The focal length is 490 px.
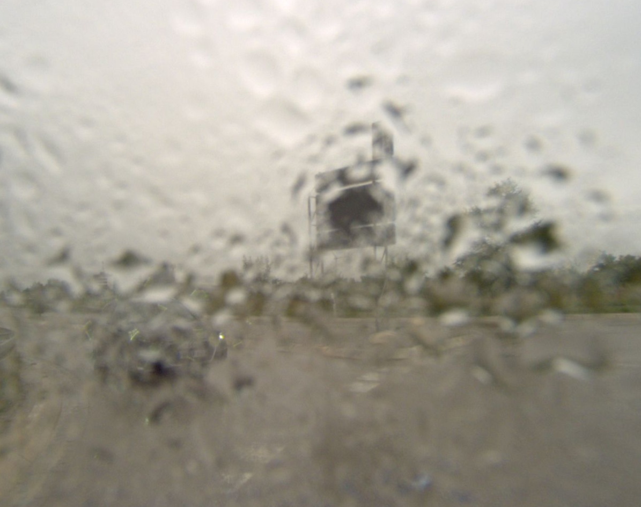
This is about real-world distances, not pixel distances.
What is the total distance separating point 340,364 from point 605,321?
38.4 feet

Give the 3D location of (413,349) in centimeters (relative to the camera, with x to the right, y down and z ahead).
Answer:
(176, 194, 1007)

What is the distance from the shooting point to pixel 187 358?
7.88 metres

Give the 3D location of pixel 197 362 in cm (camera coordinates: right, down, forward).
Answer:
(-214, 186, 801)

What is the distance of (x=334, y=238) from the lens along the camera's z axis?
1329 centimetres

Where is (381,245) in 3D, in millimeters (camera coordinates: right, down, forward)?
(1357, -162, 12304)

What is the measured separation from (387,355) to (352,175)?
16.7ft

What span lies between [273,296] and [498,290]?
1416 cm

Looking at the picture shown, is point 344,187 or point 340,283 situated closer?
point 344,187

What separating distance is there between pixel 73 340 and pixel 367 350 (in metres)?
11.6

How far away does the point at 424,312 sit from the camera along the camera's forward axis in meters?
23.8

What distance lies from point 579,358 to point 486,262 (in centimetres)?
1720

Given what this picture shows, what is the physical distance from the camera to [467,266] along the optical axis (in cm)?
2668

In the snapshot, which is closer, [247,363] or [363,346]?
[247,363]

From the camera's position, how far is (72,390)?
8016 millimetres

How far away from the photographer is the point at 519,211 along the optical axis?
25.7m

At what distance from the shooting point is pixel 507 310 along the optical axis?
2251 cm

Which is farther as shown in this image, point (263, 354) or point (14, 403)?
point (263, 354)

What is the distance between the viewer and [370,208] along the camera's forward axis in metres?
12.6

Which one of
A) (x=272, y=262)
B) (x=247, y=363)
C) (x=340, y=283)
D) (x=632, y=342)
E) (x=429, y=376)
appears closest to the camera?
(x=429, y=376)

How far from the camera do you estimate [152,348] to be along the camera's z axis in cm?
772

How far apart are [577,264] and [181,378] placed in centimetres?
2510

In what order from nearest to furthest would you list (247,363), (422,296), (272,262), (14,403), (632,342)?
1. (14,403)
2. (247,363)
3. (632,342)
4. (422,296)
5. (272,262)
